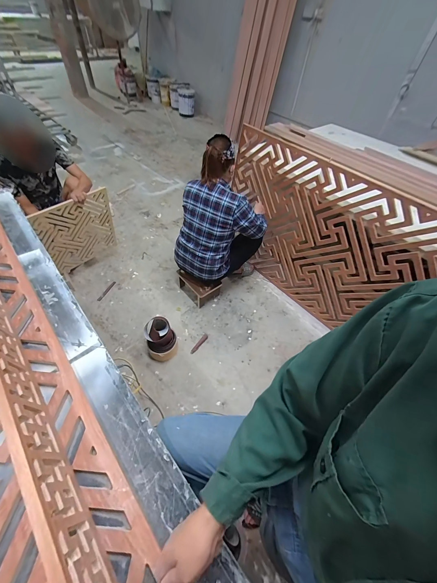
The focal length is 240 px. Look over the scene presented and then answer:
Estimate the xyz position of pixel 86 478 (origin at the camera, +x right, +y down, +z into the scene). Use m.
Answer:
(-0.263, 0.373, 0.472)

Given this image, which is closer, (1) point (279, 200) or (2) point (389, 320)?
(2) point (389, 320)

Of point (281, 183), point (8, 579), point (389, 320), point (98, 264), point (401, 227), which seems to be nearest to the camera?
point (389, 320)

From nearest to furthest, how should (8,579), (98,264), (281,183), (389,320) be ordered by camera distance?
(389,320)
(8,579)
(281,183)
(98,264)

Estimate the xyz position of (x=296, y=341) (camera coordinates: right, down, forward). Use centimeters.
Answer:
(51.2, 32.9, 155.2)

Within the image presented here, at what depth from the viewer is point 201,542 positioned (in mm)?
328

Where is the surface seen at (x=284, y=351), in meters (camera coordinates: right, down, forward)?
(0.416, 0.377, 1.502)

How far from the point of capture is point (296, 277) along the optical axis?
1.688 metres

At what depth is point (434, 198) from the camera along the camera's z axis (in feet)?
4.435

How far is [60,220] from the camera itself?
1.370 metres

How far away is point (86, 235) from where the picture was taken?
1.575 metres

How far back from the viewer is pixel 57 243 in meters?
1.456

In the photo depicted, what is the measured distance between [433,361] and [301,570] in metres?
0.462

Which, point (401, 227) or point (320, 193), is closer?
point (401, 227)

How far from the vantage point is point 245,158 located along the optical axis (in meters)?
1.599

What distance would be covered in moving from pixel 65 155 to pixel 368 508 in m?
1.996

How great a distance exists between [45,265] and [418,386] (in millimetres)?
988

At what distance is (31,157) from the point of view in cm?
136.4

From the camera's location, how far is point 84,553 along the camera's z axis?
1.159ft

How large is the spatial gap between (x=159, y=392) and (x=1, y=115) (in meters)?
1.587

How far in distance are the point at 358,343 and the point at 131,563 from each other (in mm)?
519

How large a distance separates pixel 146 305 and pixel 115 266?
47.8cm

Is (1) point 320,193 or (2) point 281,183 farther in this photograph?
(2) point 281,183
